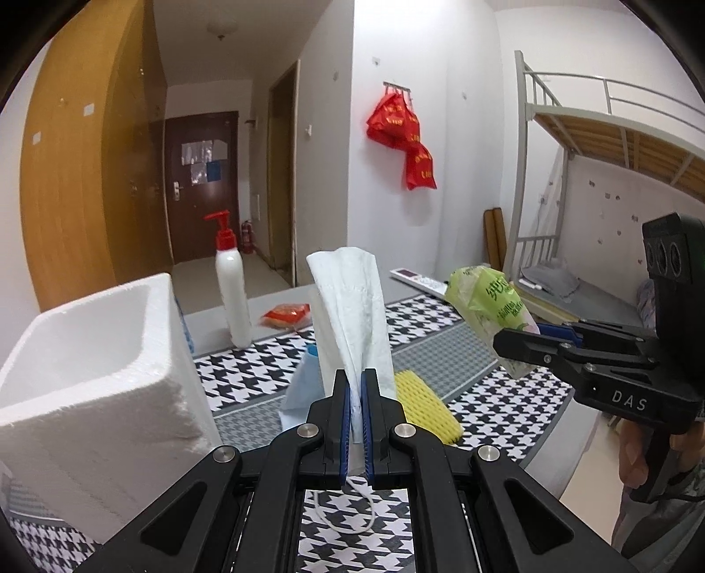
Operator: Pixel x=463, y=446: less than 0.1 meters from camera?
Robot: nope
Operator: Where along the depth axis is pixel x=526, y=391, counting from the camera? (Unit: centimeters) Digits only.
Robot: 30.4
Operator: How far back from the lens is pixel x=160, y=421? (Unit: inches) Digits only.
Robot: 4.0
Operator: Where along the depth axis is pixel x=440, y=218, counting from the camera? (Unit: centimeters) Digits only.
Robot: 178.7
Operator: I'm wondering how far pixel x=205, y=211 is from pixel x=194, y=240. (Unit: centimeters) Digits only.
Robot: 42.7
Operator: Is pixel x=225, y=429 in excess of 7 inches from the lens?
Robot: yep
